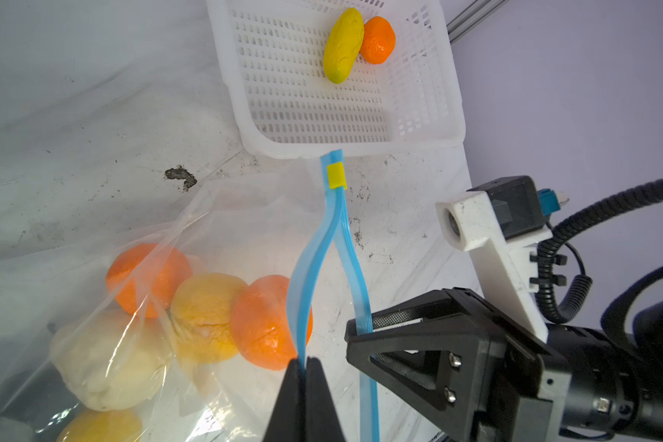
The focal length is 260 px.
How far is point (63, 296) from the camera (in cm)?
22.8
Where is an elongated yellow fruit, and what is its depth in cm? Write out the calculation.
Position in the image: (347, 34)
Edge pixels: (328, 39), (359, 51)
Size in the image = √((359 - 328)² + (51 - 39)²) = 33 px
Real size ≈ 4.7 cm
Distance = focal length · real size / size in the image = 260 · 4.7 / 33 = 37.0 cm
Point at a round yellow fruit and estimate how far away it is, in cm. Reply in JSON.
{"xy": [101, 436], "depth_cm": 18.9}
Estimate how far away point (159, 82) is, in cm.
28.7
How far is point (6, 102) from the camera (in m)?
0.225
